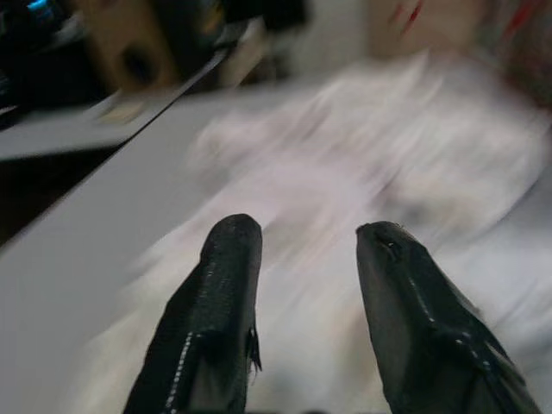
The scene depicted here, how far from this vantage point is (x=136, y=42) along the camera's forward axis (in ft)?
3.032

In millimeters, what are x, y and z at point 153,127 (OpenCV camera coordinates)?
(-295, -201, 820)

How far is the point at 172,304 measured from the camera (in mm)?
64

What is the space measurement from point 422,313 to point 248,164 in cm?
42.4

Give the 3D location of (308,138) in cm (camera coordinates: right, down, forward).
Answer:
(4.6, -11.1, 52.6)

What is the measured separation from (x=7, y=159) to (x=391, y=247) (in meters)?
1.041

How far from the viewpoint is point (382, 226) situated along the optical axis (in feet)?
0.296

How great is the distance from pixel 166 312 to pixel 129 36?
105.3cm

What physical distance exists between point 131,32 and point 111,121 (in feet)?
0.834

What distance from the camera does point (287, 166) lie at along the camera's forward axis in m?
0.436

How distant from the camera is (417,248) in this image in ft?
0.251

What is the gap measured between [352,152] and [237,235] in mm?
417

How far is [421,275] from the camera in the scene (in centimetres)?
6.8

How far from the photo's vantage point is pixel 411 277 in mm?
67

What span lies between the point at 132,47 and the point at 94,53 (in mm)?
121

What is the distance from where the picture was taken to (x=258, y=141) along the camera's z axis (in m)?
0.530

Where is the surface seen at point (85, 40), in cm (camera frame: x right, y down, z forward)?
(-53.6, -48.0, 96.0)

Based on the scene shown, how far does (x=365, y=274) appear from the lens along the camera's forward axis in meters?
0.090
